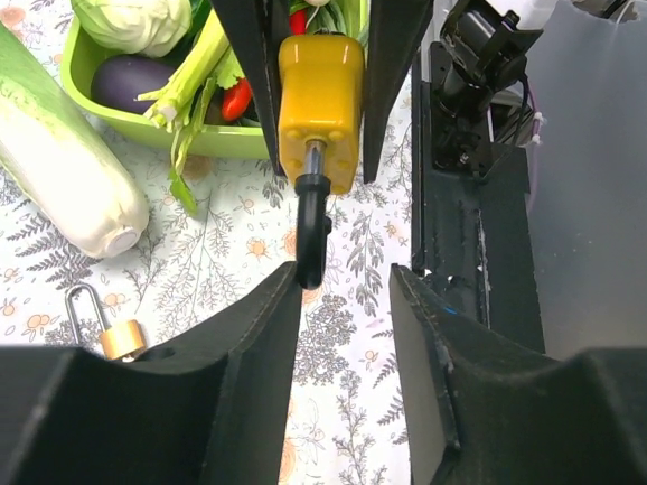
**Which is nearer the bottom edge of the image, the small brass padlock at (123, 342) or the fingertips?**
the small brass padlock at (123, 342)

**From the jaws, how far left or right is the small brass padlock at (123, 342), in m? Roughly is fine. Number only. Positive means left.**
0.18

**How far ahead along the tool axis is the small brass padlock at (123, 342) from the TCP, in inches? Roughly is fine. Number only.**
3

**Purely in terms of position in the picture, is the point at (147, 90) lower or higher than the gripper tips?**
higher

